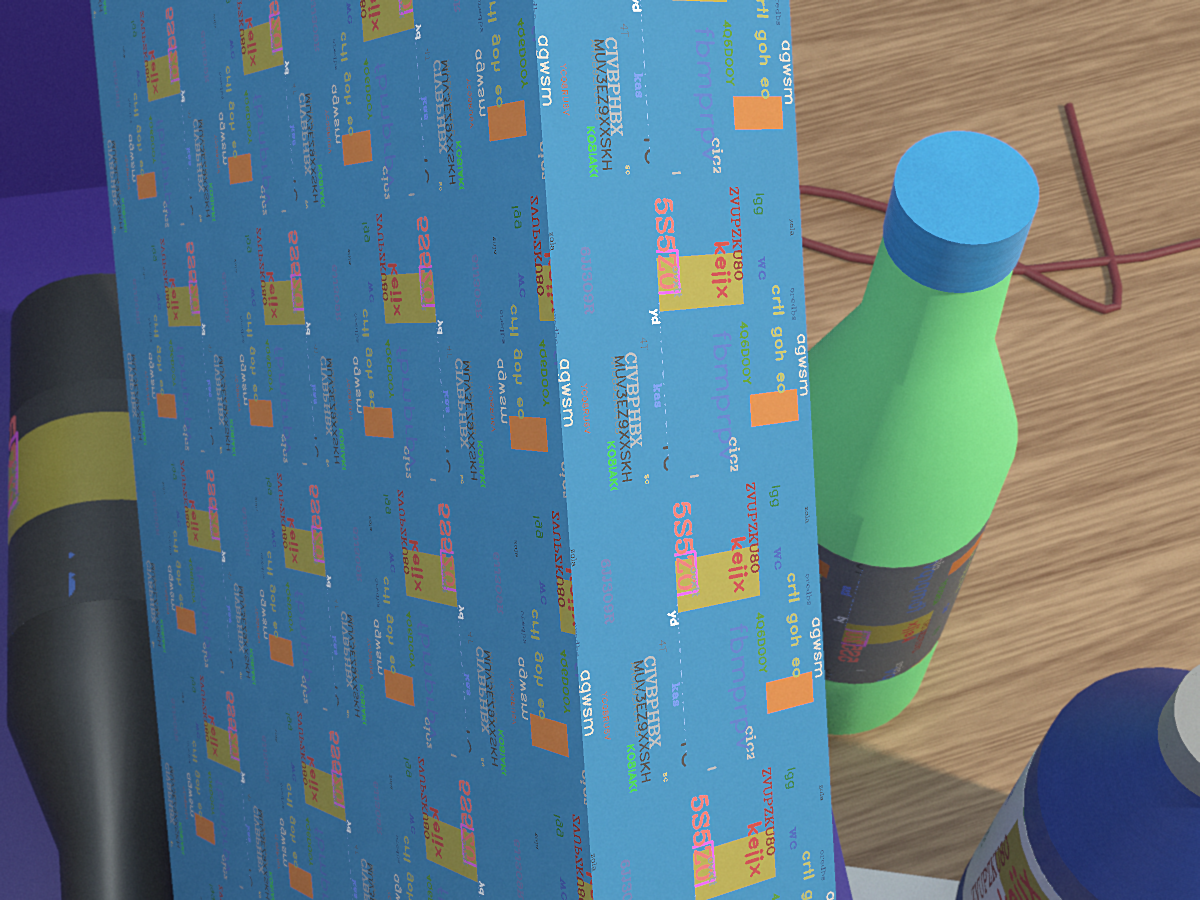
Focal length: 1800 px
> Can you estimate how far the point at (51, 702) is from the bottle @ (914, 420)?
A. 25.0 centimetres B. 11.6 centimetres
A
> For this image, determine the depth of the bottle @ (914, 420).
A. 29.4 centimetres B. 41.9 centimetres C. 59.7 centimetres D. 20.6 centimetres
B
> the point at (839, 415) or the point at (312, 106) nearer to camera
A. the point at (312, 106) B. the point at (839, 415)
A
